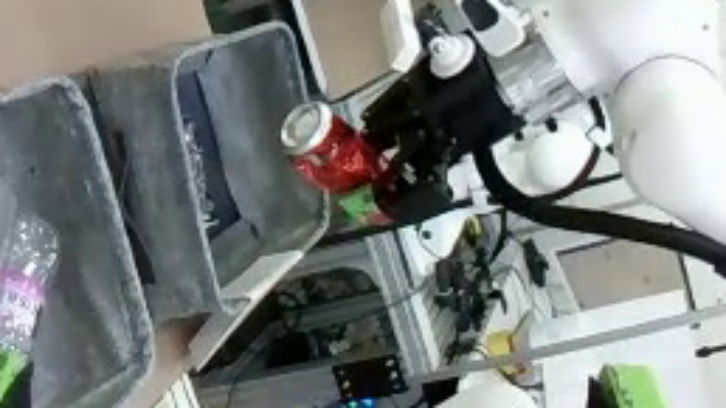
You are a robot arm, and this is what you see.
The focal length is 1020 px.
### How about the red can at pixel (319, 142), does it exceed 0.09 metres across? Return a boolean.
false

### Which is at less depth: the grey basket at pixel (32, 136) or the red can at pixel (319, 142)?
the grey basket

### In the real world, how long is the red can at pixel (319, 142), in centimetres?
8.7 centimetres

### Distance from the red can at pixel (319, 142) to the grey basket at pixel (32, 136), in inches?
9.9 inches

